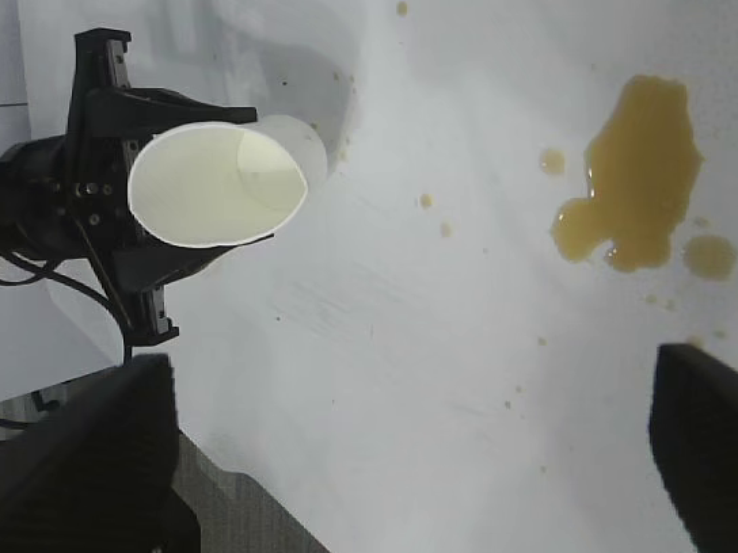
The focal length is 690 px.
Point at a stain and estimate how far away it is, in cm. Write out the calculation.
Location: (645, 159)
Endpoints: (585, 157), (689, 196)
Size in the image = sqrt((689 - 585)^2 + (196 - 157)^2) = 111 px
Actual size: about 4.2 cm
Depth = focal length * actual size / size in the image = 690 * 4.2 / 111 = 26.1 cm
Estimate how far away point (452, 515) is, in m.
0.371
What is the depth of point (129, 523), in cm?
10.3
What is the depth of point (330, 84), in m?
0.380
